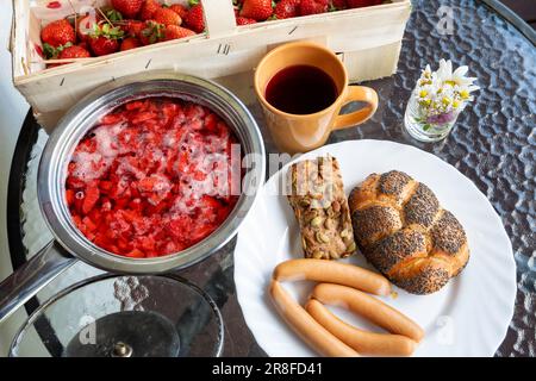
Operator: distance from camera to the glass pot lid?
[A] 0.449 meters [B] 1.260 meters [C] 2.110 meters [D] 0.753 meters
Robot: D
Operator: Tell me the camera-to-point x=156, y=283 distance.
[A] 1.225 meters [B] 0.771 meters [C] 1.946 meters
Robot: B
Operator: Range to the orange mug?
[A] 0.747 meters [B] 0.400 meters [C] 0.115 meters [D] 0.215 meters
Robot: A
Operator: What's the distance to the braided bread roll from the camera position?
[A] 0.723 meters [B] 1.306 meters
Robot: A
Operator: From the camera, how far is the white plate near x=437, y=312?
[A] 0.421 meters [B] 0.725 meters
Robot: B
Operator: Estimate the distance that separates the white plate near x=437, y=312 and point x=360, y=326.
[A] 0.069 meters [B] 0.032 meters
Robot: A
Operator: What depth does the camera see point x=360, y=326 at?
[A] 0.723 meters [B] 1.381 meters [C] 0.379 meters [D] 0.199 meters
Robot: A
